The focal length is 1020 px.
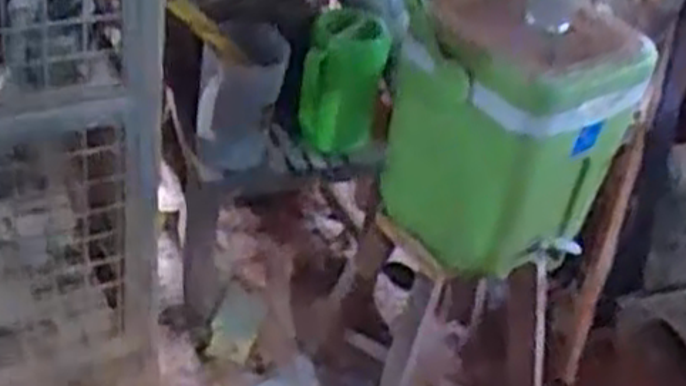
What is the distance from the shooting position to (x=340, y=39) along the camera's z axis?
5.251ft

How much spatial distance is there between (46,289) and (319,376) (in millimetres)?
526

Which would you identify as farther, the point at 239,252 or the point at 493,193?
the point at 239,252

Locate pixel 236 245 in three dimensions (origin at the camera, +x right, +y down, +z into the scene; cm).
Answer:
(-23.0, 11.4, 221.2)

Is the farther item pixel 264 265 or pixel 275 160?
pixel 264 265

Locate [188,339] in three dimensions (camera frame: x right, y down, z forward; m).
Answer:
(-0.291, 0.276, 1.920)

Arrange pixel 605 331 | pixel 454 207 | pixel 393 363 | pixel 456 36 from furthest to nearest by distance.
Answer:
pixel 605 331 > pixel 393 363 > pixel 454 207 > pixel 456 36

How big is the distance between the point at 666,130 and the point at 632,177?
113 millimetres

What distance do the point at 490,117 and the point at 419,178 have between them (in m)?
0.219

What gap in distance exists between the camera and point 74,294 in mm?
1728

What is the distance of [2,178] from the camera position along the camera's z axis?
157.5 cm

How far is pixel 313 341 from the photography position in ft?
6.344

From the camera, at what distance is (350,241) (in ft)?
7.289

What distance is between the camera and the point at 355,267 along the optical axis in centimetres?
199.0

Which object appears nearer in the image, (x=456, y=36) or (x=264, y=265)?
(x=456, y=36)

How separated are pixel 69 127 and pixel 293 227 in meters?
0.857

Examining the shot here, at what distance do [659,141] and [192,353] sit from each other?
0.997 m

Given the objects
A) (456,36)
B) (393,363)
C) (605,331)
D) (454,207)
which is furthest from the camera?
(605,331)

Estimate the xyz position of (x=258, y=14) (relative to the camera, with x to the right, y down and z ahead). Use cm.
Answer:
(-13.1, -27.6, 157.9)

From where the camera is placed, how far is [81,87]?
4.587ft

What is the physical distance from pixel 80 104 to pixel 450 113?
51.8 centimetres

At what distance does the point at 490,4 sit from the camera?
1.466 meters

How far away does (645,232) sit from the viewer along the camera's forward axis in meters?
2.098
